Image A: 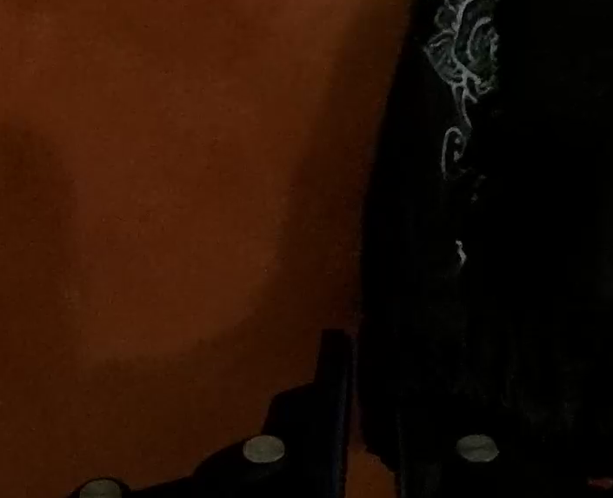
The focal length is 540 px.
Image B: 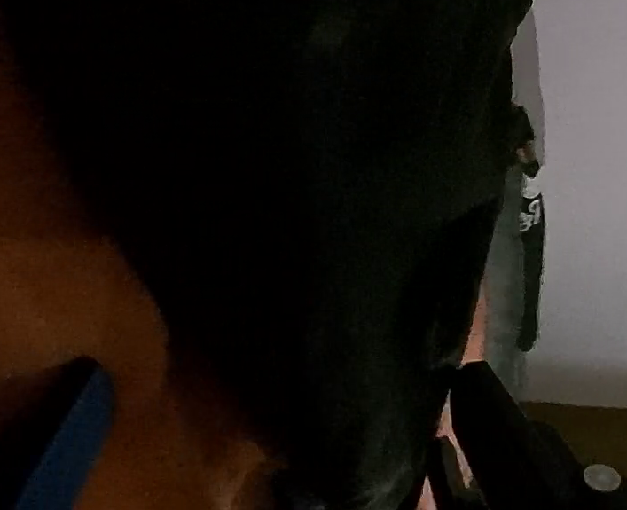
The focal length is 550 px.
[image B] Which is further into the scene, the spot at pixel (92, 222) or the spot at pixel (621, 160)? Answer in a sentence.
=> The spot at pixel (621, 160), it's more distant.
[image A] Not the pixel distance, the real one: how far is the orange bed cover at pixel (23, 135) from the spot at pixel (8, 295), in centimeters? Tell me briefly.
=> Approximately 5.2 cm.
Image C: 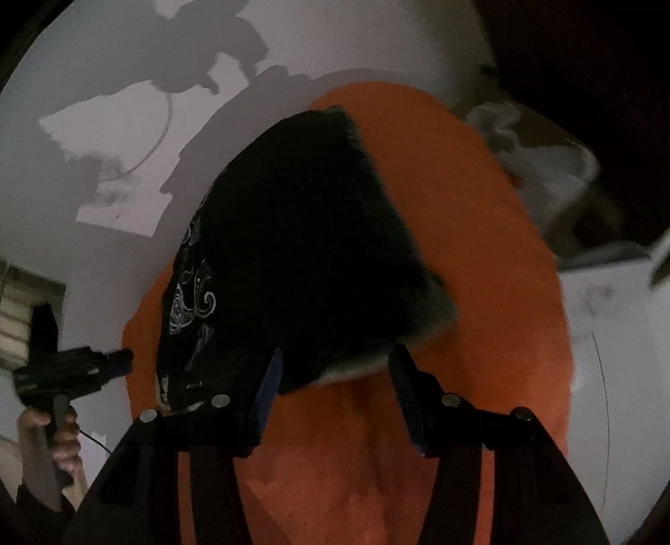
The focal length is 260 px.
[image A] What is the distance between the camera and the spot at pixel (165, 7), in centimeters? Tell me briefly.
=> 18.1 cm from the camera.
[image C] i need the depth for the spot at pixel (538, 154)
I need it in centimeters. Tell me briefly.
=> Around 30.7 cm.
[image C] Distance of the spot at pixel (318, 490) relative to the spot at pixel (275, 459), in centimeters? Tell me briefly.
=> ~6.1 cm
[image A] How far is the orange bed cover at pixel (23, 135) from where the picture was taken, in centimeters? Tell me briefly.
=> Roughly 15.7 cm from the viewpoint.
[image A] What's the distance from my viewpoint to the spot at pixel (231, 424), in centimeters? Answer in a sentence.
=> The spot at pixel (231, 424) sits about 14.0 cm away.
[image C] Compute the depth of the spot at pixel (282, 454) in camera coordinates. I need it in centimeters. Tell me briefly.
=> Depth: 22.9 cm.
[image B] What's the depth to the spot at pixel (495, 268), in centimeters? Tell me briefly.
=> Roughly 81.6 cm.
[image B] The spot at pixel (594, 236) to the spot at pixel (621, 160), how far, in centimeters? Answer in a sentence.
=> It comes to 21.2 cm.
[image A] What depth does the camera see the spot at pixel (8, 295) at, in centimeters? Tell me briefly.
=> 14.3 cm or so.
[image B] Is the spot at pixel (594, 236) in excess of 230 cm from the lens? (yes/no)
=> no
